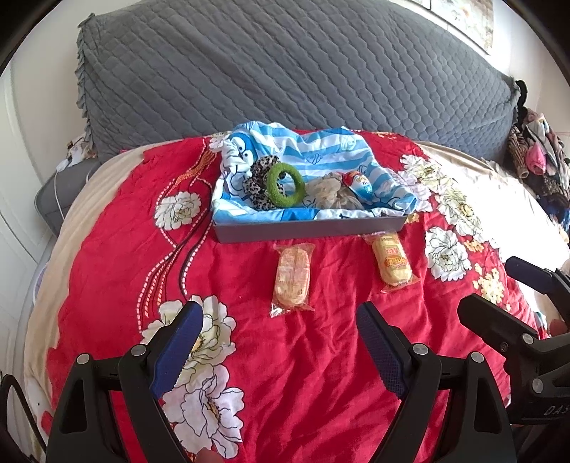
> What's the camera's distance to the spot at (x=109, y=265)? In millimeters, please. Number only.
269
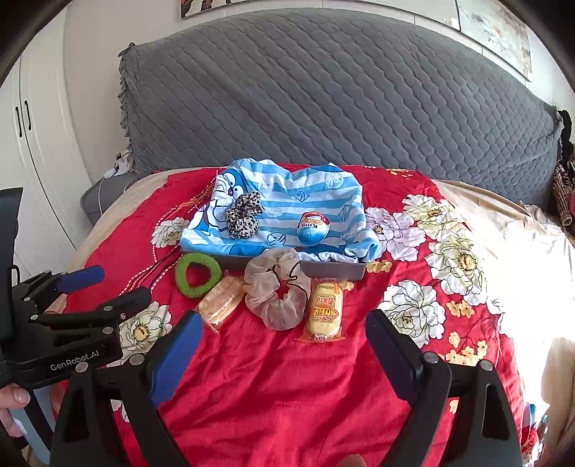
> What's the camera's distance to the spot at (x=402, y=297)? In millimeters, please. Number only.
277
